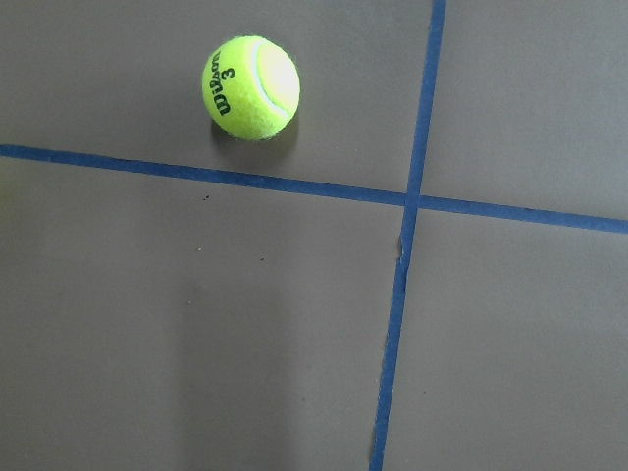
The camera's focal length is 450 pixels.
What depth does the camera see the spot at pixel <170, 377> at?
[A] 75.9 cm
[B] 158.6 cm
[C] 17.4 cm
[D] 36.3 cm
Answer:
D
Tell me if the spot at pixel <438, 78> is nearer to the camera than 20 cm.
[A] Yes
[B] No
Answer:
B
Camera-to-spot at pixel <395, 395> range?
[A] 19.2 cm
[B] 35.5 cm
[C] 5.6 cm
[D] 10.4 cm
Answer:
B
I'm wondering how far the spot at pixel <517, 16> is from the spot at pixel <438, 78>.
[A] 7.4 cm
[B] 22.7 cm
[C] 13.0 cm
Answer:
A
